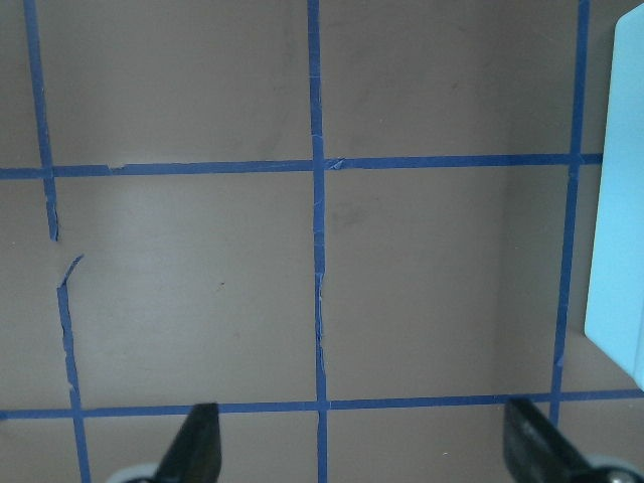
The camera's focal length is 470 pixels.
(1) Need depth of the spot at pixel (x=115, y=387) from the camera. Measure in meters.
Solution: 0.467 metres
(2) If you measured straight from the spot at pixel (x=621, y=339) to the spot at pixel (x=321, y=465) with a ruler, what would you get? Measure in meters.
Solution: 0.311 metres
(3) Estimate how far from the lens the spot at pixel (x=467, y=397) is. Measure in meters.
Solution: 0.477 metres
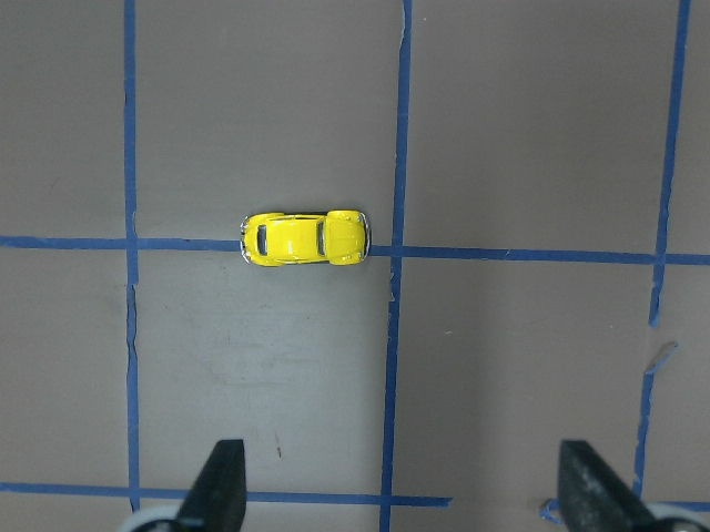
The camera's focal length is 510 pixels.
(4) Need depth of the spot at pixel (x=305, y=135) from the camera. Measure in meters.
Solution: 0.461 metres
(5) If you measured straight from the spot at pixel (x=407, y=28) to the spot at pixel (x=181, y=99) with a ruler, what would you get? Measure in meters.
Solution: 0.209 metres
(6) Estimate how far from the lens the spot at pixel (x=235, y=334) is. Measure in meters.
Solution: 0.481 metres
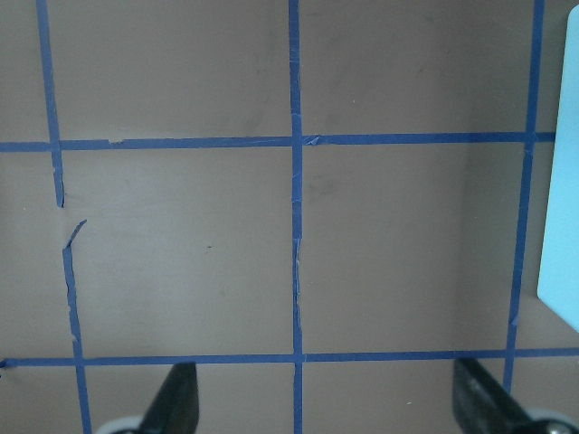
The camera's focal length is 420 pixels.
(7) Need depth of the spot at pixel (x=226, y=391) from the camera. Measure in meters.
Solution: 0.482 metres
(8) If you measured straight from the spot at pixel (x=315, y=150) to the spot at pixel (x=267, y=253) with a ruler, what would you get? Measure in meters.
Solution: 0.120 metres
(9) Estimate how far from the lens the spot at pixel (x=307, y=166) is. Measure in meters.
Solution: 0.434 metres
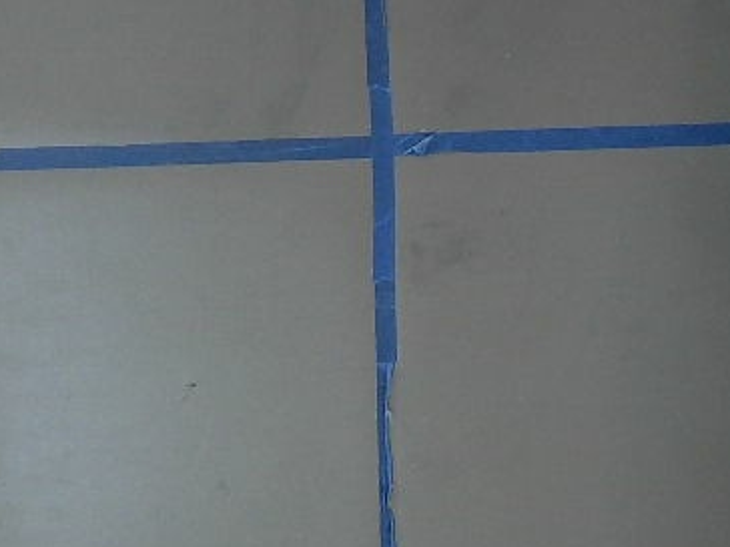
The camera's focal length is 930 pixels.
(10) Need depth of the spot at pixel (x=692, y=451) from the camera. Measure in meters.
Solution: 0.452 metres
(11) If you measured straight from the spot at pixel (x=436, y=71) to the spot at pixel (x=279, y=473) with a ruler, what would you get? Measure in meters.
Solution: 0.206 metres
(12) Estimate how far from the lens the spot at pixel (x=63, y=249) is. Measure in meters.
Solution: 0.439 metres
